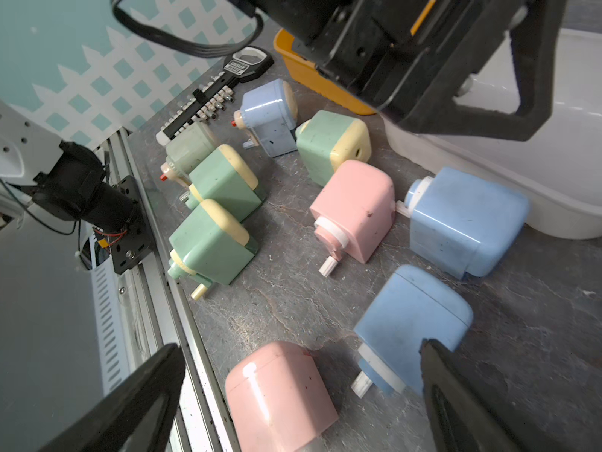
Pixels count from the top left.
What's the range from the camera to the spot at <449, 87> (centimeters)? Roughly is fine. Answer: 8 cm.
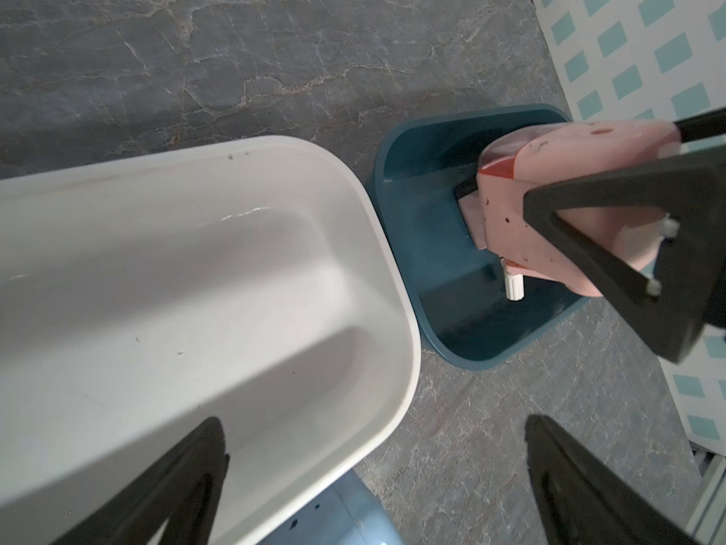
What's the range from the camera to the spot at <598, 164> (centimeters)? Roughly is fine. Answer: 14 cm.
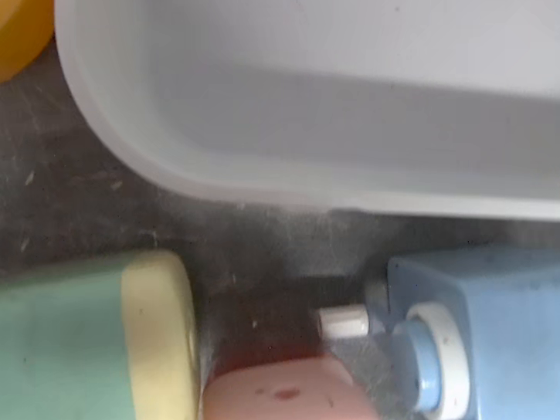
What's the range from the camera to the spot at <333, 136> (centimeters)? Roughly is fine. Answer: 22 cm.
